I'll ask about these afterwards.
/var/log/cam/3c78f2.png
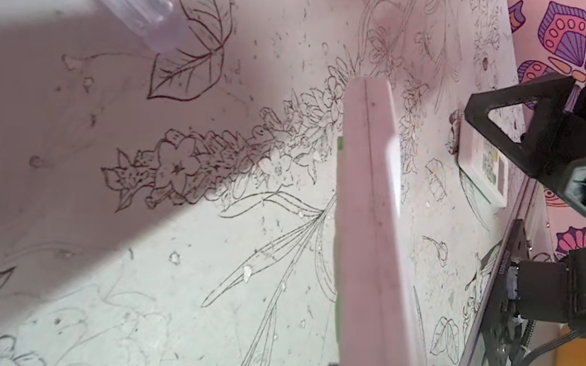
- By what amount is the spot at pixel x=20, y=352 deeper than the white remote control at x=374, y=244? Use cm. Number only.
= 4.3
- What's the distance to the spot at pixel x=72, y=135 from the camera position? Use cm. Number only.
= 15.4
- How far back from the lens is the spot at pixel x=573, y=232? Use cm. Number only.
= 75.5
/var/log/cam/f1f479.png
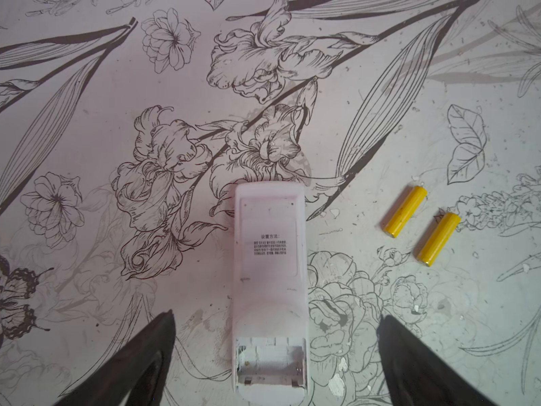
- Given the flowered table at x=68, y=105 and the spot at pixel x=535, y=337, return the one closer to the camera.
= spot at pixel x=535, y=337
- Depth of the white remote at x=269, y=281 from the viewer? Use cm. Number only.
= 16.9
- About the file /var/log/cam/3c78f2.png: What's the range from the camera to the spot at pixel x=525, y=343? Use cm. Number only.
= 54.3
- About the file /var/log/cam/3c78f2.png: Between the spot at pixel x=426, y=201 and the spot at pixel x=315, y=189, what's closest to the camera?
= spot at pixel x=315, y=189
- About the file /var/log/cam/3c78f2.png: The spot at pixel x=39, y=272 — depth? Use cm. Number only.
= 14.9
